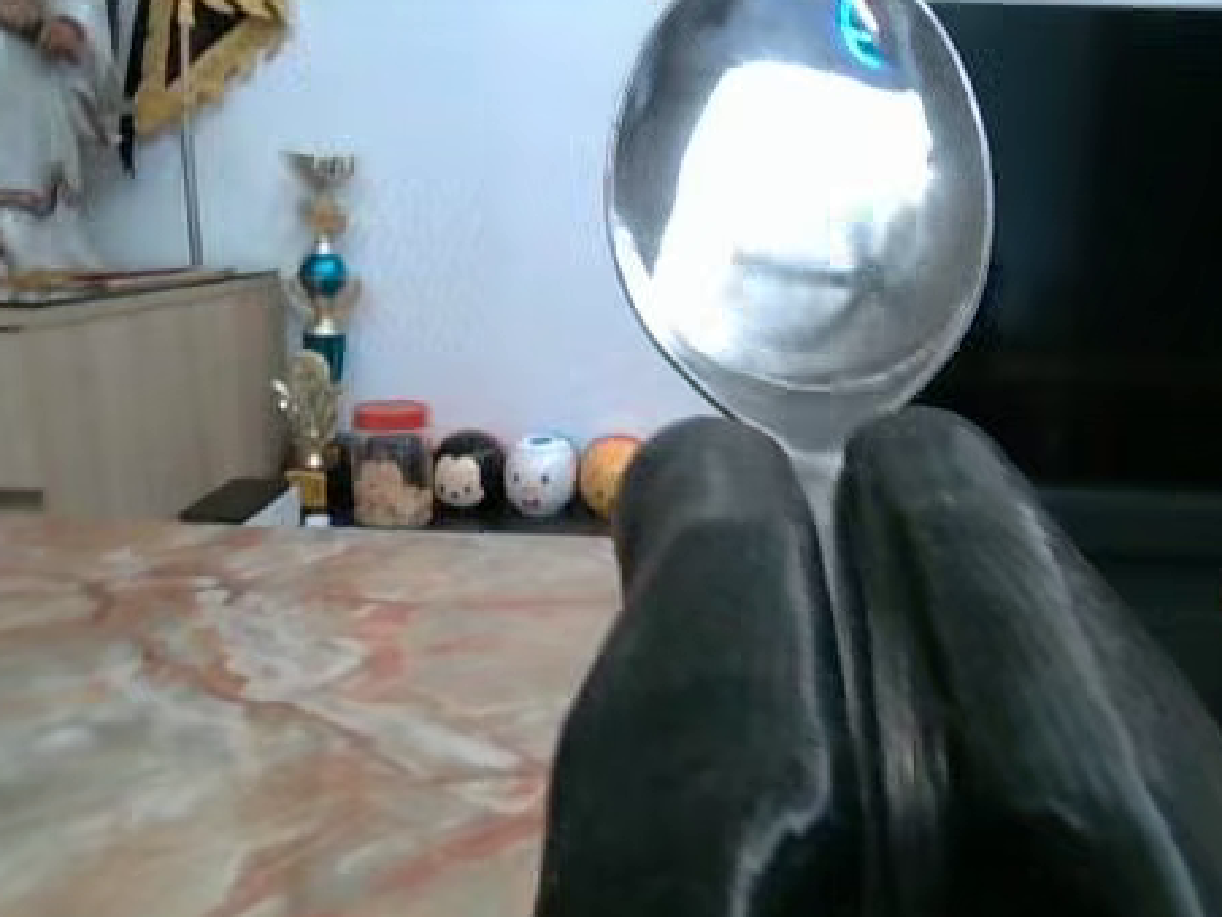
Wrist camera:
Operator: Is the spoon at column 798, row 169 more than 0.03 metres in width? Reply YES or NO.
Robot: YES
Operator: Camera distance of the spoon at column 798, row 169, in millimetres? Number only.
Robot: 113
